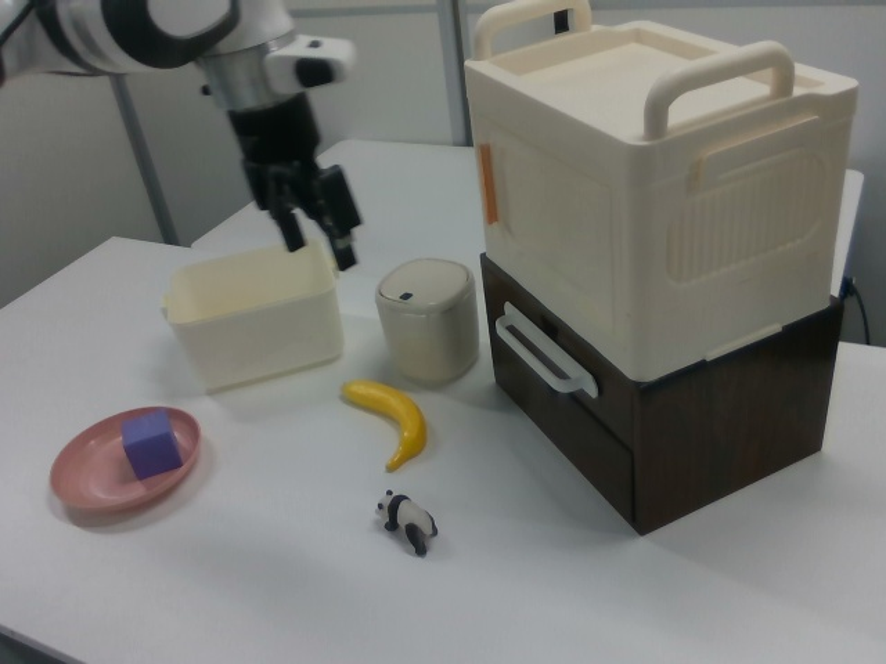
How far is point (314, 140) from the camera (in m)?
0.765
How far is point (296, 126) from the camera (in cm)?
74.5
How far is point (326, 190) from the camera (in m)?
0.744
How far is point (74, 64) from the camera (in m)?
0.679
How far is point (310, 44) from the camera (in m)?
0.722
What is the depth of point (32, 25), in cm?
66.2
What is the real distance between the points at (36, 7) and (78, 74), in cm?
6.2
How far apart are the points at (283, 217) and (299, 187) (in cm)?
8.6
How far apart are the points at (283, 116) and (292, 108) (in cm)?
1.2
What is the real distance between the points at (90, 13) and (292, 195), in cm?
23.0
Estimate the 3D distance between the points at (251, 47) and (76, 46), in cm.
13.3
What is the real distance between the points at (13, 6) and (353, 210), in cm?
31.2
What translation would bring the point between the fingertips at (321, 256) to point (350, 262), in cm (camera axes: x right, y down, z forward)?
3.4, 0.9, -4.3
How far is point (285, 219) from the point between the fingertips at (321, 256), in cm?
5.6
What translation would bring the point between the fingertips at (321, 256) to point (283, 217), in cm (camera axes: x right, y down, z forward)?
-4.1, -4.0, 1.1
